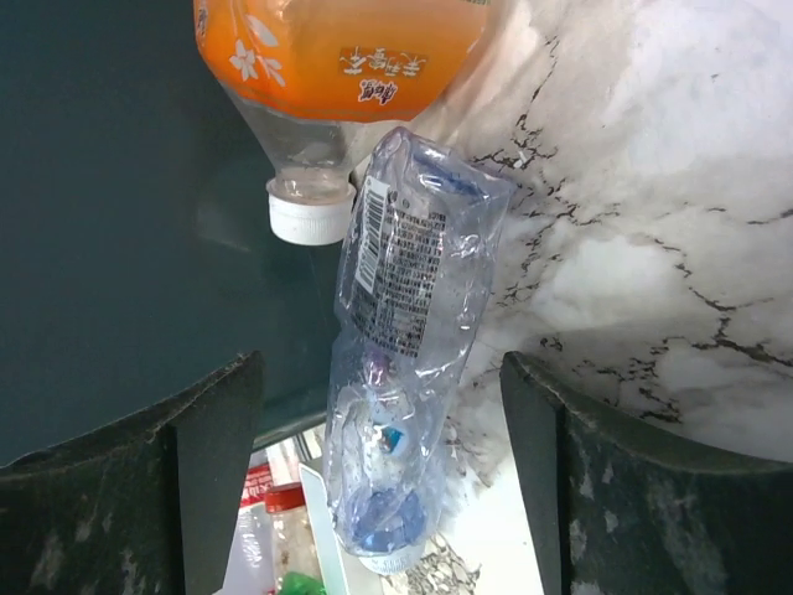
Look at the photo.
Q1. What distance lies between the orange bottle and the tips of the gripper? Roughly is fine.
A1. It measures 0.08 metres.

